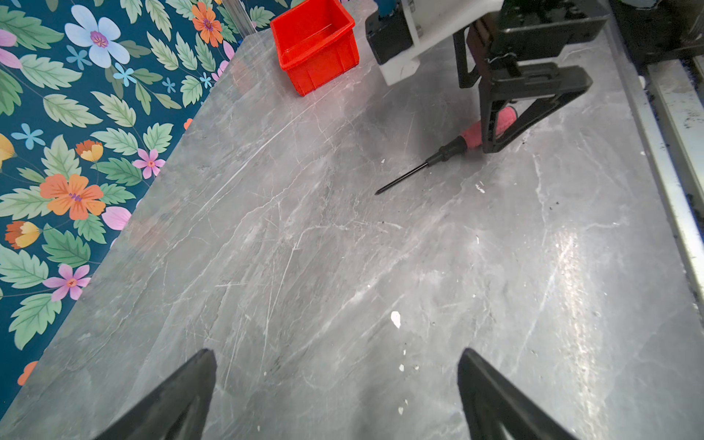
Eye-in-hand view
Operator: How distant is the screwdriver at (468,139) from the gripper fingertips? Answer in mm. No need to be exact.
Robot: 252 mm
